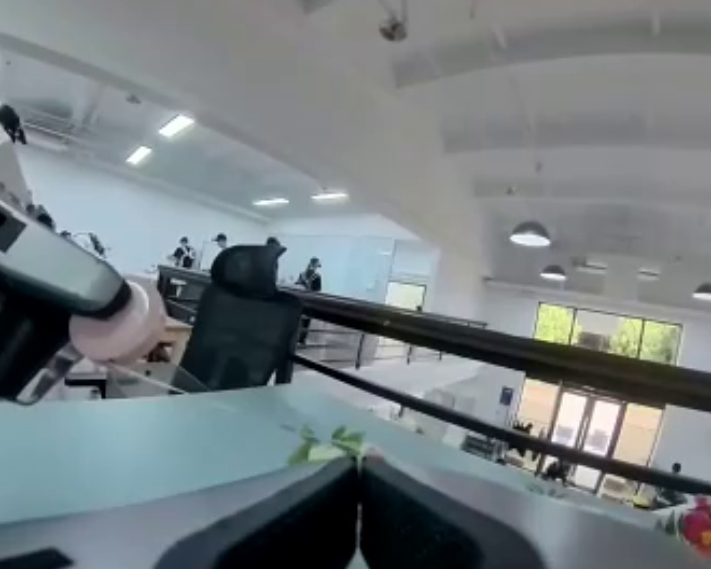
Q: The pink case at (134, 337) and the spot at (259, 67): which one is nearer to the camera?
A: pink case at (134, 337)
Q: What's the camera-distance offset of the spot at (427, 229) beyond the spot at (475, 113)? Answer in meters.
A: 1.1
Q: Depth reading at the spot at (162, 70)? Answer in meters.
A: 1.9
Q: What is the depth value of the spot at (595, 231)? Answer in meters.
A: 5.1
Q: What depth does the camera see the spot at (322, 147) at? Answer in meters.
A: 3.2
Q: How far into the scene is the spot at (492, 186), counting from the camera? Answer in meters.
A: 5.1
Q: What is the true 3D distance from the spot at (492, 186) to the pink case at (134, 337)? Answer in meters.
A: 5.7
